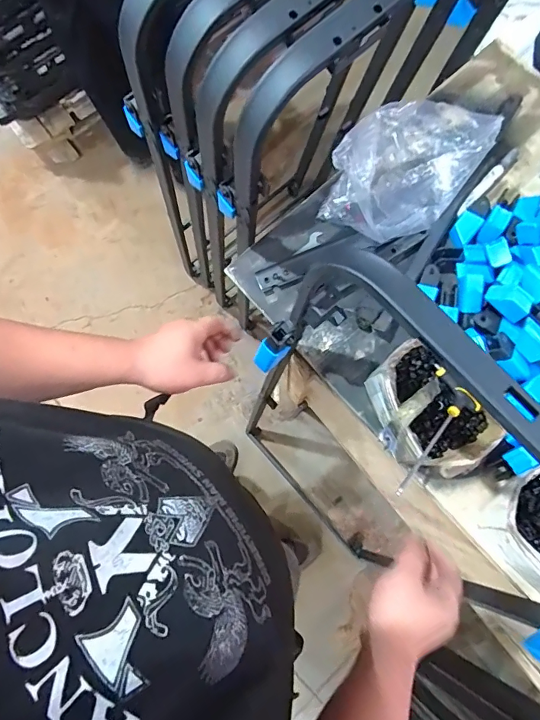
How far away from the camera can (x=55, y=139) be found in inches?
59.04

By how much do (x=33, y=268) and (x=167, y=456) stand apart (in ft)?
4.74

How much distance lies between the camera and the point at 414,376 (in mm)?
639

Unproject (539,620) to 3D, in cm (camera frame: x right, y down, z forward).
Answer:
(33.8, 32.7, 55.5)

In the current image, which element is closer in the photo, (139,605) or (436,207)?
(139,605)

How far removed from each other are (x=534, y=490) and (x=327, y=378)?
12.81 inches

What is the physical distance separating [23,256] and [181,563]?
1562 mm

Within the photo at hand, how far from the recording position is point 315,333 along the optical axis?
26.32 inches

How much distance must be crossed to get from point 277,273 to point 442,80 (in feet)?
1.55

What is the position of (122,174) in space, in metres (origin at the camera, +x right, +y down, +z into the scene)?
(-0.530, -0.666, 1.591)

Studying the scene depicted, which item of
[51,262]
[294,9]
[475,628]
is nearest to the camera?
[294,9]

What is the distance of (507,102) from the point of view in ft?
2.42

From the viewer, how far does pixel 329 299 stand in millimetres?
478

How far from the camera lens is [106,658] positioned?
0.702 feet

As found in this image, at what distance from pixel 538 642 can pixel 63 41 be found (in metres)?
1.70

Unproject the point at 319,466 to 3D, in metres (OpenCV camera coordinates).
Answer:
(0.154, 0.333, 1.376)

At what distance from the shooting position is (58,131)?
150.3 centimetres

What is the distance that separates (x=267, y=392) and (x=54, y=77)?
3.949 ft

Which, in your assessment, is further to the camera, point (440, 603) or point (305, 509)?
point (305, 509)

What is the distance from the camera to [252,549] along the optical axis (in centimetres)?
34.3

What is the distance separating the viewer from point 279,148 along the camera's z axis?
5.200 feet

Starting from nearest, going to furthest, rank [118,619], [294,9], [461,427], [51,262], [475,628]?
1. [118,619]
2. [294,9]
3. [461,427]
4. [475,628]
5. [51,262]

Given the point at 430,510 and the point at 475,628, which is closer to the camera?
the point at 430,510
